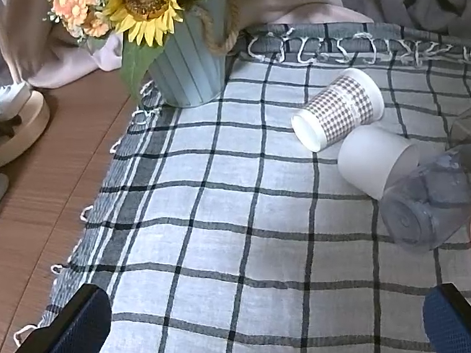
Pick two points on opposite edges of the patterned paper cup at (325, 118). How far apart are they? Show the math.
Real size: about 11.1 cm
Edge pixels: (297, 137), (376, 85)
Size in the image = sqrt((376 - 297)^2 + (137 - 85)^2) = 95 px
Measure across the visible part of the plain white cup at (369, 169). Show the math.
Real size: about 6.4 cm
Edge pixels: (358, 189), (392, 133)
Size in the image = sqrt((392 - 358)^2 + (189 - 133)^2) = 66 px
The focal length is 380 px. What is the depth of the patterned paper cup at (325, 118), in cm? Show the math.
Distance from the camera = focal length * real size / size in the image = 380 * 11.1 / 95 = 44.4 cm
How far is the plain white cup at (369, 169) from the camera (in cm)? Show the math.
Distance from the camera = focal length * real size / size in the image = 380 * 6.4 / 66 = 36.8 cm
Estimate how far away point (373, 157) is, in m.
0.35
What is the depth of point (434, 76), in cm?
53.6
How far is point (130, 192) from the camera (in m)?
0.42
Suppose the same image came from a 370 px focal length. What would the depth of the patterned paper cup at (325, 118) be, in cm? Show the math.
Distance from the camera = focal length * real size / size in the image = 370 * 11.1 / 95 = 43.2 cm
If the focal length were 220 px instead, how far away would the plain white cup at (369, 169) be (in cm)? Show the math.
Distance from the camera = focal length * real size / size in the image = 220 * 6.4 / 66 = 21.3 cm
